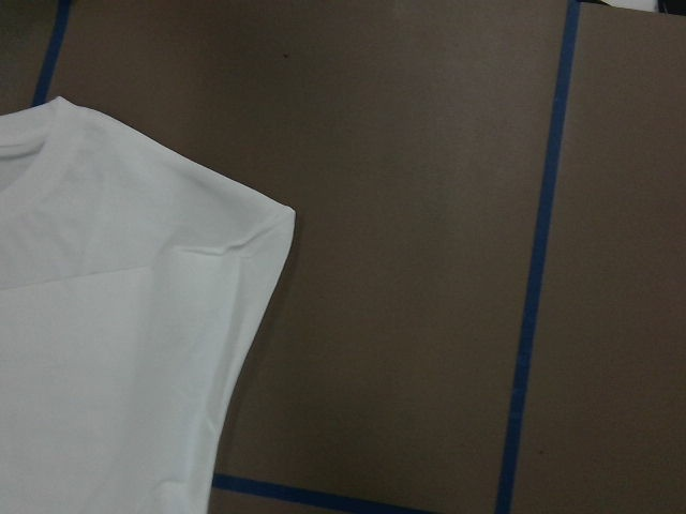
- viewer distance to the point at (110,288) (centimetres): 36.7
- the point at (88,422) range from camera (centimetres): 35.2
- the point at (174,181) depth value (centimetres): 37.8
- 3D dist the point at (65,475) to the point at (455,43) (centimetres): 42.9
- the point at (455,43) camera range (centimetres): 38.8
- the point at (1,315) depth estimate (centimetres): 36.6
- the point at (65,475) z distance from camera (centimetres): 34.6
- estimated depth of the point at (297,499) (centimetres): 34.2
